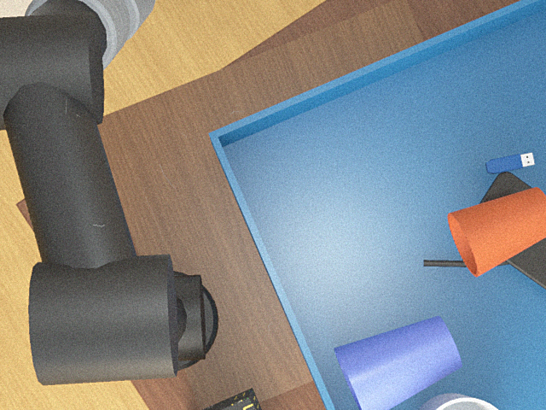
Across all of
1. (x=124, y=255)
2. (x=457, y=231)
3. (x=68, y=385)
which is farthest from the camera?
(x=68, y=385)

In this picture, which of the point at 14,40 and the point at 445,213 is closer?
the point at 14,40

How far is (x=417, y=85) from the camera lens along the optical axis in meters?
1.281

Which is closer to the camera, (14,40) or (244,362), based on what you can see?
(14,40)

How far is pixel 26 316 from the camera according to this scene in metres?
2.029

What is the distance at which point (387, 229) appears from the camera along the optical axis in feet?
4.153

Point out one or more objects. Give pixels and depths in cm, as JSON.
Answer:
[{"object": "USB stick", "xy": [509, 163], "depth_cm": 123.3}]

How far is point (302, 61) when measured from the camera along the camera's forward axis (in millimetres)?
1287

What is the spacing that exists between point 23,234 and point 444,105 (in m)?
0.971

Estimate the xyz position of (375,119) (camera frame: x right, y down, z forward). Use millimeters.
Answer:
(105, -87, 1277)

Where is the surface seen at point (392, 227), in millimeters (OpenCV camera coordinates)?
(120, 23, 1266)

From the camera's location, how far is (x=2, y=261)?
2038 millimetres

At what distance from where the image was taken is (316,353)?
4.110ft

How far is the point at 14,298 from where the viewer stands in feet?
6.665

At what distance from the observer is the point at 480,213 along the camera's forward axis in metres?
1.174

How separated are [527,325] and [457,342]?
7.2cm

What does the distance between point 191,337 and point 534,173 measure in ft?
1.344

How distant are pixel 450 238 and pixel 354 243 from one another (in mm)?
97
